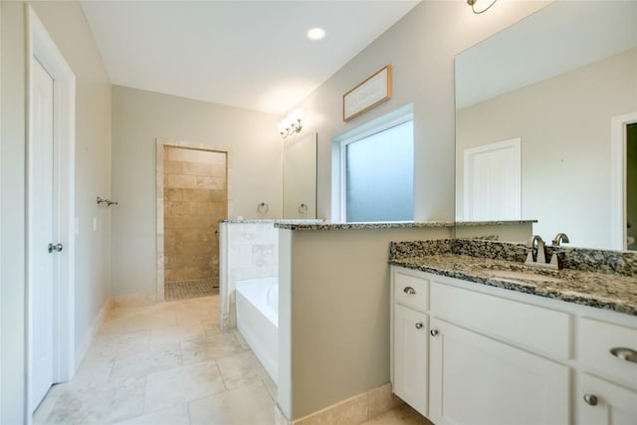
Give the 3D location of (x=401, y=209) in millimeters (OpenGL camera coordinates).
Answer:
(727, 26, -2248)

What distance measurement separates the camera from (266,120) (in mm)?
3924

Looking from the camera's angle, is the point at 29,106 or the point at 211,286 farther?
the point at 211,286

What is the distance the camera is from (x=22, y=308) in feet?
3.72

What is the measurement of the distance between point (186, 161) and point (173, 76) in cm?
190

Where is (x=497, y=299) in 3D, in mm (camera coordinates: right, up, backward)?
(689, -334, -991)

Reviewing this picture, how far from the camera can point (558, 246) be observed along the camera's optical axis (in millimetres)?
1237

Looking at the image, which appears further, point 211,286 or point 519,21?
point 211,286

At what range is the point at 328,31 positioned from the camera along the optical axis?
87.3 inches

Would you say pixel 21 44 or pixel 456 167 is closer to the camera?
pixel 21 44

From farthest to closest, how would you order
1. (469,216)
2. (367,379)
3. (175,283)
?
(175,283) > (469,216) > (367,379)

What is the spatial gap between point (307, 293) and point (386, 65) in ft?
6.60

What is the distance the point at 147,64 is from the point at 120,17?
0.65 metres

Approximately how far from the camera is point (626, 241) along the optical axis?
1.05 m

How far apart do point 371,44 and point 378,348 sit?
247cm

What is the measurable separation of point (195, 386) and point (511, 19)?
285cm

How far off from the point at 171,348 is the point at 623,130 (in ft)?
9.87

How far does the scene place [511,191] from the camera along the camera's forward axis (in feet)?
4.70

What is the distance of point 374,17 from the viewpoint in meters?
2.04

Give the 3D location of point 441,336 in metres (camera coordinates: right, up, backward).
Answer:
(0.56, -0.57, -1.18)

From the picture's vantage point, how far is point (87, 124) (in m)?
2.08

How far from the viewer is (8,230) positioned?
1.04 m

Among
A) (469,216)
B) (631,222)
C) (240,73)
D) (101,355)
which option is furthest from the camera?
(240,73)
